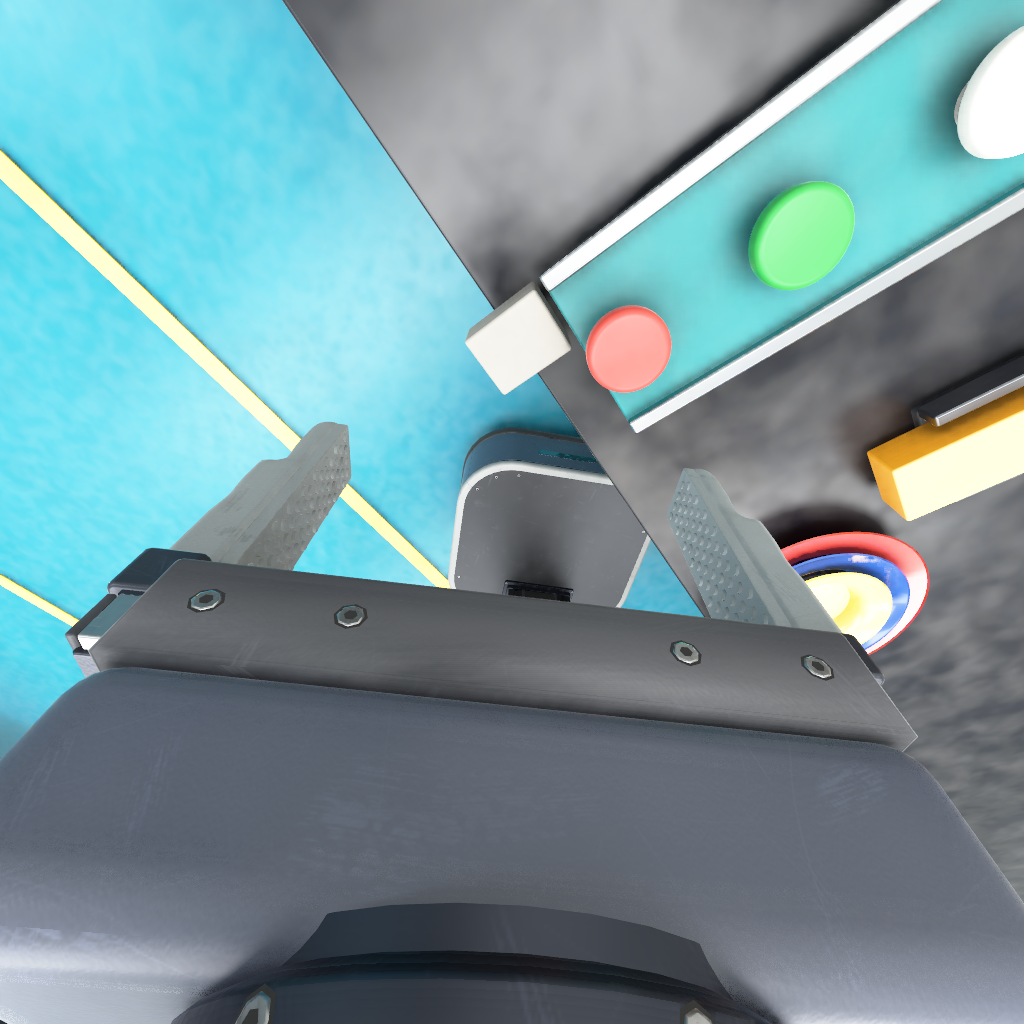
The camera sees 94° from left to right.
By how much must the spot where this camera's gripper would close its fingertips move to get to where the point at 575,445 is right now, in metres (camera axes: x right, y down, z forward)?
(0.155, -0.150, 1.015)

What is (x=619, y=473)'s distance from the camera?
1.178ft

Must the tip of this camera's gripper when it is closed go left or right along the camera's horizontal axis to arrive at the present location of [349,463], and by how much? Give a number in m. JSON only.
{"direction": "left", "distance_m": 0.056}

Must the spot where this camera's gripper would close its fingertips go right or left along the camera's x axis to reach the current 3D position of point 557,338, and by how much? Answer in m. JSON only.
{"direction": "right", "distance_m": 0.025}

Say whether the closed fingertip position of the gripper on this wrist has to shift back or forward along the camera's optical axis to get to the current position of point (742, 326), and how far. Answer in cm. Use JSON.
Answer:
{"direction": "forward", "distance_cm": 10.4}

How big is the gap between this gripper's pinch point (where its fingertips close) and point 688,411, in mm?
214

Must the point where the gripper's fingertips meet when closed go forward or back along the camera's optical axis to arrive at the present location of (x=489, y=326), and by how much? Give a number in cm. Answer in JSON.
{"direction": "forward", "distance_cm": 10.9}

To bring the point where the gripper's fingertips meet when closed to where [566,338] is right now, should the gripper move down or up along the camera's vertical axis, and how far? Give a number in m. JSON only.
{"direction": "up", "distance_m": 0.087}

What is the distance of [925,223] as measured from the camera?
0.784 ft

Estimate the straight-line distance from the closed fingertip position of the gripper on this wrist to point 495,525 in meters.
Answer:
0.977

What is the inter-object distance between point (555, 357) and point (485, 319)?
49 millimetres

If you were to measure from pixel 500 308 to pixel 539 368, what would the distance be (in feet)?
0.137

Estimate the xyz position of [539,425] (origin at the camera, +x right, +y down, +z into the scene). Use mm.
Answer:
(73, -228, 1264)

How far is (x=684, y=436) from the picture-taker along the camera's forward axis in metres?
0.341

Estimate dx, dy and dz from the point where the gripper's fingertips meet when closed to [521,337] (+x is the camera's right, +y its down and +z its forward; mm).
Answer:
(5, -87, 112)

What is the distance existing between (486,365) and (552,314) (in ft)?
0.156

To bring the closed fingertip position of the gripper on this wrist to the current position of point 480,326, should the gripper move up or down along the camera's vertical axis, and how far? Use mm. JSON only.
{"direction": "up", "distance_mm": 95}

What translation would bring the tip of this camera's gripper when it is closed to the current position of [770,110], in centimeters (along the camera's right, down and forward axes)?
(11.2, -16.3, 4.7)

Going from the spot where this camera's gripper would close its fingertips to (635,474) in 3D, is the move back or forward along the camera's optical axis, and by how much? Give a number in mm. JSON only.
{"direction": "forward", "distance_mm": 196}

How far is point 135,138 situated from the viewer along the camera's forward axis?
0.934 m
